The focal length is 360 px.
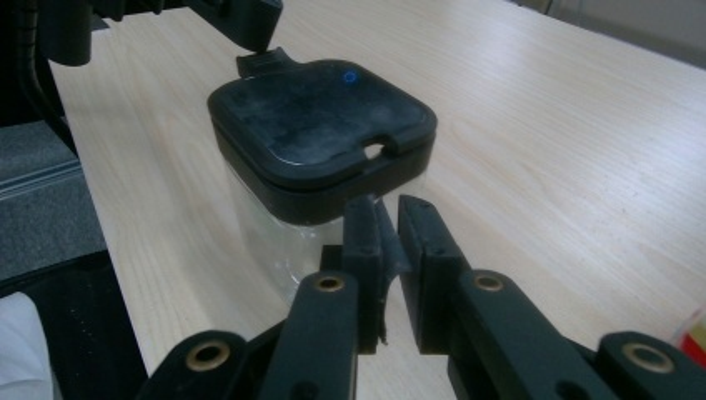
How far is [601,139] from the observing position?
0.301 metres

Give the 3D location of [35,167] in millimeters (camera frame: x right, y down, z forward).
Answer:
(-1040, -106, 1180)

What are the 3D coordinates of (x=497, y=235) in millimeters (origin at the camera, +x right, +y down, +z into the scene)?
(87, 22, 217)

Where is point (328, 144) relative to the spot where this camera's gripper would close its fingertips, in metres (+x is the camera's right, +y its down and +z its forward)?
(-0.016, -0.025, 0.006)

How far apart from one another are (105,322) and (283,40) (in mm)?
316

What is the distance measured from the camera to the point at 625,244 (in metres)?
0.219

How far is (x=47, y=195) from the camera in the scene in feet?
3.608

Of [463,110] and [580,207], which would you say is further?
[463,110]

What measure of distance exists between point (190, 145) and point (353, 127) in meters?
0.181

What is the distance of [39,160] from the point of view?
1201 mm

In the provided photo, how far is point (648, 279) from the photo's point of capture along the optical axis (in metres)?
0.201

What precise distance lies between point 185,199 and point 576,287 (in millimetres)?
233

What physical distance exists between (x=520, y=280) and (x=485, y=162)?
103 mm

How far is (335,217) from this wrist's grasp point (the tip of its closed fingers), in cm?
1.4

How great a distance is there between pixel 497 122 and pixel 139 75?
1.057 feet

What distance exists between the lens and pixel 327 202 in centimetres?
11.8

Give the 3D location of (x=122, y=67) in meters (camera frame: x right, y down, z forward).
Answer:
(-0.216, -0.124, 0.337)

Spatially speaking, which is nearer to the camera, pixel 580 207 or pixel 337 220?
pixel 337 220

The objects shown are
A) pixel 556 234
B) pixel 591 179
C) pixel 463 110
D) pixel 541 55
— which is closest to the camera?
pixel 556 234

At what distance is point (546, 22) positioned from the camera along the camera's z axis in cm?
49.6

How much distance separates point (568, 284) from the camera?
195mm

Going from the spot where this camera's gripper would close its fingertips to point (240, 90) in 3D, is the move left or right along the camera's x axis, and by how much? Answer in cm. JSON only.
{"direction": "left", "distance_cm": 5.2}

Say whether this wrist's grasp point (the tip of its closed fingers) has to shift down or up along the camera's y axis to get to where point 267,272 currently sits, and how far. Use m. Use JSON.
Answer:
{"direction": "down", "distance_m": 0.032}

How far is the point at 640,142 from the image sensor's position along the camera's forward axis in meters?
0.301

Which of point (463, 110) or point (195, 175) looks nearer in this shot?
point (195, 175)

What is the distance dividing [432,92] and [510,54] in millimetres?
147

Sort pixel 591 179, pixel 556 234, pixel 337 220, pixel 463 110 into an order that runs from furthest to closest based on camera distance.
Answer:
pixel 463 110, pixel 591 179, pixel 556 234, pixel 337 220
